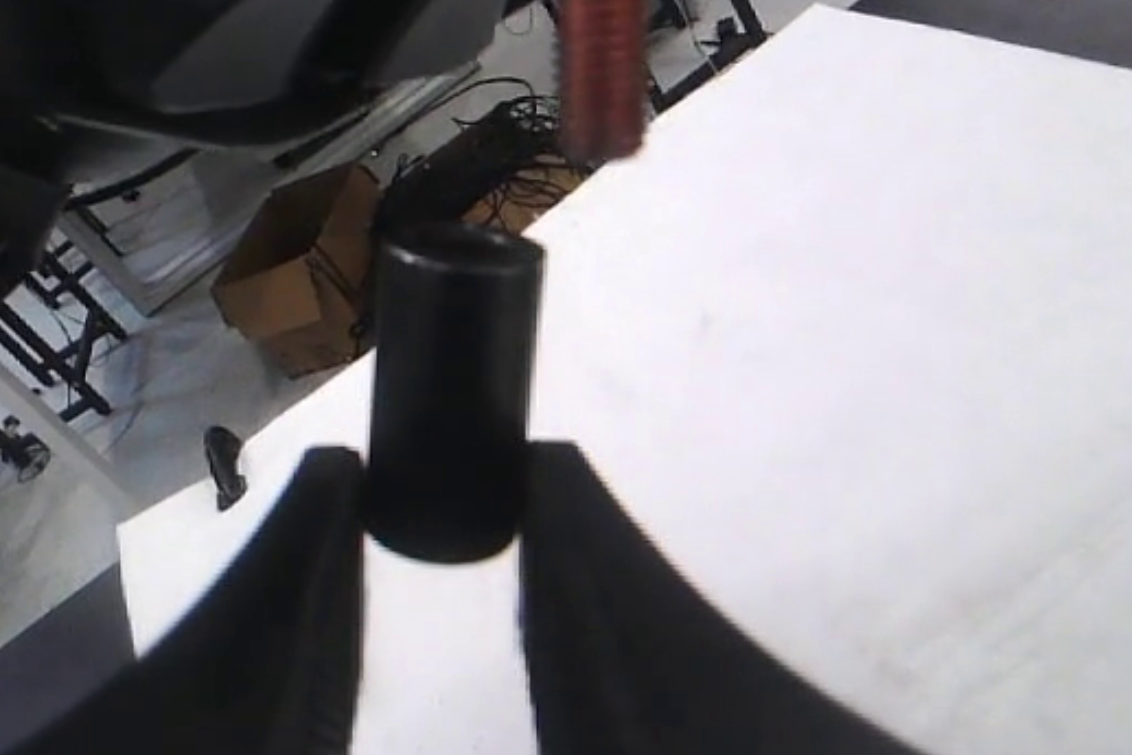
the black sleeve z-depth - 102mm
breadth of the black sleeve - 16mm
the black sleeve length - 33mm
